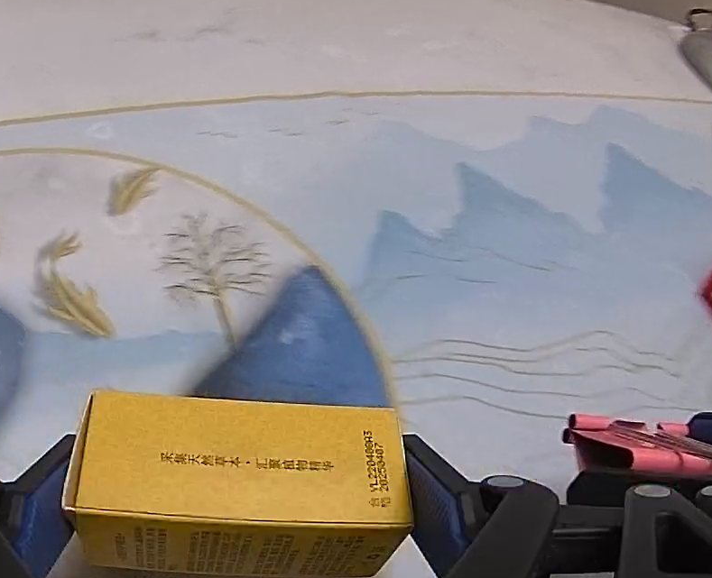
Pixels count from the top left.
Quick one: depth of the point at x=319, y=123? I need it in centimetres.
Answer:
34.0 centimetres
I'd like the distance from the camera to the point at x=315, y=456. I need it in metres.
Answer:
0.136 metres
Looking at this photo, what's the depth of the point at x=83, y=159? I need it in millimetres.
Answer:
276 millimetres
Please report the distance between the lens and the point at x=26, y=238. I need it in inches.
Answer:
9.4 inches
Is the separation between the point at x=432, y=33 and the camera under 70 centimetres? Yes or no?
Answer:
Yes
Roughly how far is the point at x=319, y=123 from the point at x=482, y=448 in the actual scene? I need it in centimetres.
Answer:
18.7 centimetres
